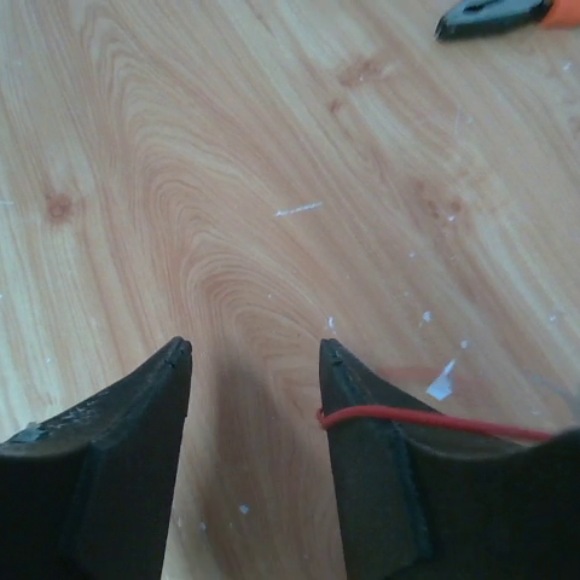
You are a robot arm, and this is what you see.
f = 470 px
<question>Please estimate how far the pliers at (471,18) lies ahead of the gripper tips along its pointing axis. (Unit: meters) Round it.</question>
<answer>0.19 meters</answer>
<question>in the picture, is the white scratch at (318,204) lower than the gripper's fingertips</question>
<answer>No</answer>
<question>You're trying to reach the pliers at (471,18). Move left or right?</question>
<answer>Right</answer>
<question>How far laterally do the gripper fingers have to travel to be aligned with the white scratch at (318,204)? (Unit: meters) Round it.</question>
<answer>0.03 meters right</answer>
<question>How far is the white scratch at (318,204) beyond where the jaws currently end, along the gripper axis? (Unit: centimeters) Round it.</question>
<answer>8 centimeters</answer>
